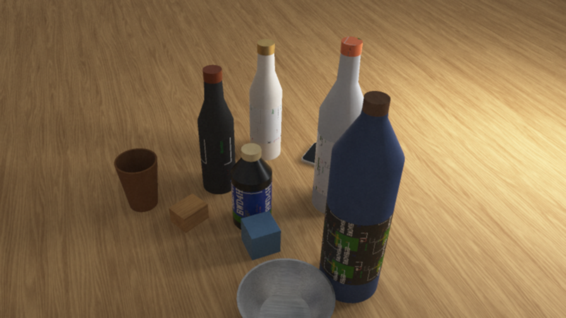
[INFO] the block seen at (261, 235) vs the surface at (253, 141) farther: the surface at (253, 141)
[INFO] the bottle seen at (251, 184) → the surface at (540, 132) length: 689 mm
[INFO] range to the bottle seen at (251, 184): 755 mm
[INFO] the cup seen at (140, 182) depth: 799 mm
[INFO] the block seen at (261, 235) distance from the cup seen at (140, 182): 216 mm
